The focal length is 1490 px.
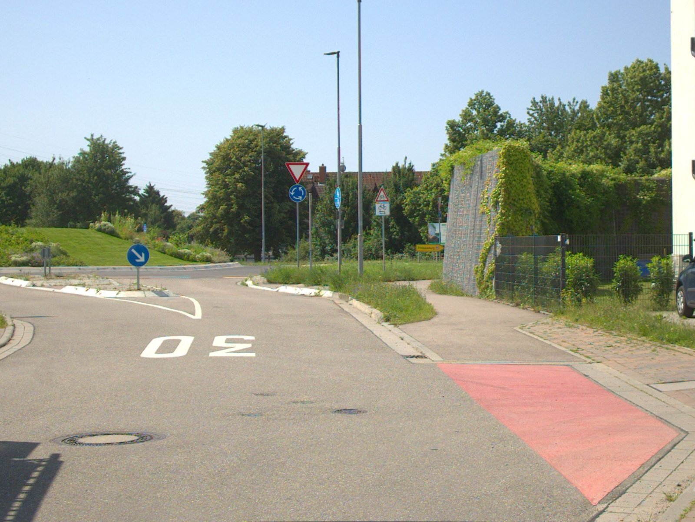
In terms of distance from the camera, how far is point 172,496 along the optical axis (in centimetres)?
864

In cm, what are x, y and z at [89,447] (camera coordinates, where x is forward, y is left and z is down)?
(1072, 186, 133)

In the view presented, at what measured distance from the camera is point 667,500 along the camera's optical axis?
891cm

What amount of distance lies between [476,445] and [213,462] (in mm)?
2180

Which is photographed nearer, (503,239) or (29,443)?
(29,443)

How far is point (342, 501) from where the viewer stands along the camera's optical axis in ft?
28.1

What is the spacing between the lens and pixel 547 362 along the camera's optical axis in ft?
61.8

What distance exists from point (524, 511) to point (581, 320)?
17.8 m

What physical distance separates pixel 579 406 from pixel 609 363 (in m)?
5.15

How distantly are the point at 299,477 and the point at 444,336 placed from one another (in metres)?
13.3

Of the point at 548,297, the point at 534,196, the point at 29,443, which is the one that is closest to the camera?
the point at 29,443

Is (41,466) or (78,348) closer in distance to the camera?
(41,466)

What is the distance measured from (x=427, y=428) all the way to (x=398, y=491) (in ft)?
9.77

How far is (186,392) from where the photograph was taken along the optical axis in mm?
14636

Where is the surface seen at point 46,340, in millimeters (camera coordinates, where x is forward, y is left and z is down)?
(22371, 4514, 1188)

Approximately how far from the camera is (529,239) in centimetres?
3234

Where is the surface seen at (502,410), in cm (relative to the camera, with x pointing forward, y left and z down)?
(1343, -140, 134)

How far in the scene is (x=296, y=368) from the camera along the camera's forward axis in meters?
17.2

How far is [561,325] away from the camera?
24.9 m

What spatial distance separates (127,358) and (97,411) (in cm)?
575

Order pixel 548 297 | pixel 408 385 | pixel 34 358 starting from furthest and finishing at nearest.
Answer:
pixel 548 297, pixel 34 358, pixel 408 385

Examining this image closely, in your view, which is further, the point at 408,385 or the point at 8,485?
the point at 408,385

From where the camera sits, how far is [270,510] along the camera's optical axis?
824 cm
